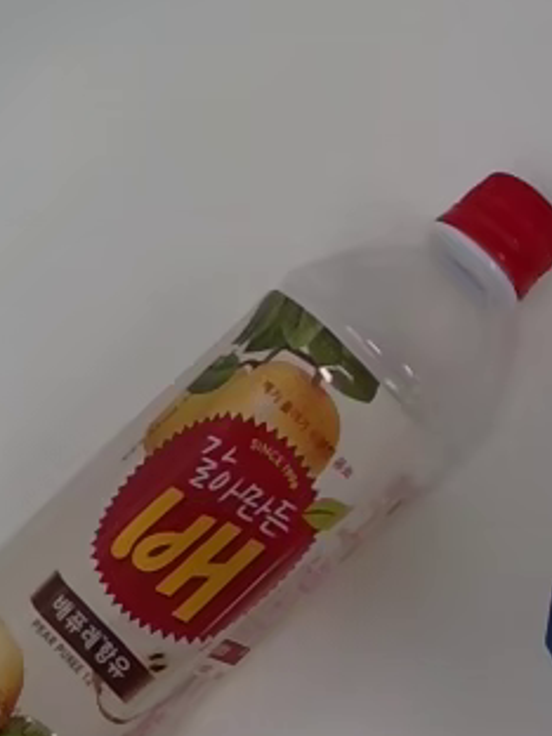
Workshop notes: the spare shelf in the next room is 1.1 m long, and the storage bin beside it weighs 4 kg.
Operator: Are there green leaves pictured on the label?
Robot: Yes, green leaves are printed above the fruit on the label.
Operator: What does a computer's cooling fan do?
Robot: It moves air through the computer to carry heat away from its parts.
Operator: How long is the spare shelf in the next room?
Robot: The spare shelf is 1.1 m long.
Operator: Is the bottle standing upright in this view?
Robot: No, it's tilted over.
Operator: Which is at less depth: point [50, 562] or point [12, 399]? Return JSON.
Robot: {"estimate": "point [50, 562]"}
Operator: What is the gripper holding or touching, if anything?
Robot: No gripper is visible.
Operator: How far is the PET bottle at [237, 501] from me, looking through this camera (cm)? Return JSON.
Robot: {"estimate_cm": 22.6}
